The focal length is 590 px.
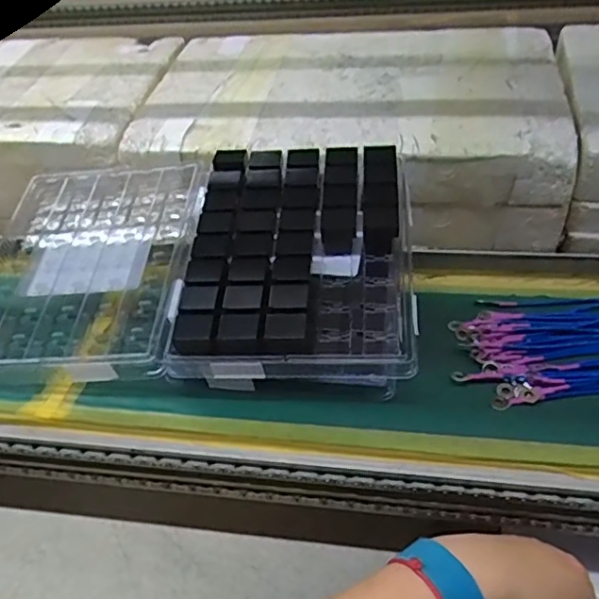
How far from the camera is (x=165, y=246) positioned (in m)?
0.490

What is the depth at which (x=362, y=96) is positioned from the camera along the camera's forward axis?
0.640m

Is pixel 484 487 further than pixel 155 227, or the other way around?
pixel 155 227

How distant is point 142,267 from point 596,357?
35.5 centimetres

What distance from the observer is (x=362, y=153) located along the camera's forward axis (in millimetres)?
498

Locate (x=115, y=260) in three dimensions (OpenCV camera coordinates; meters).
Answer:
(-0.154, -0.032, 0.496)

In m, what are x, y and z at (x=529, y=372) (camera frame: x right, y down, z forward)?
(0.165, 0.052, 0.423)

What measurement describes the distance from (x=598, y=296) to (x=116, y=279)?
1.291 feet

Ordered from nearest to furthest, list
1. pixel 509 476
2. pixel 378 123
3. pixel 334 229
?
pixel 509 476 → pixel 334 229 → pixel 378 123

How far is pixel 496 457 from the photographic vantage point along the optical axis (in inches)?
14.73

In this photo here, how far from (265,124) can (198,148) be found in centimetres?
7.4

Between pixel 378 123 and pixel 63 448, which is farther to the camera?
pixel 378 123

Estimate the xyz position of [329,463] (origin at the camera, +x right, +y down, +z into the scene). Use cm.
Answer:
(2.0, 10.8, 39.0)

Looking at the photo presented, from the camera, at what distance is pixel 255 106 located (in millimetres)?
640

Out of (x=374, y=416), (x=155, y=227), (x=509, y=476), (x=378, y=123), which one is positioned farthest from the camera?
(x=378, y=123)

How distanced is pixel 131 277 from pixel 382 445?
238mm

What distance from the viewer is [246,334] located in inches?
15.43

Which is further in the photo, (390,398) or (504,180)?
(504,180)

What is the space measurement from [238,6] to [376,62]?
614mm

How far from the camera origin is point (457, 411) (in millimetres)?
403

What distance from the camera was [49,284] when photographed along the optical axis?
1.594ft

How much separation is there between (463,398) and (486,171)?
24.2 centimetres

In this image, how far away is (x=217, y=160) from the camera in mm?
511
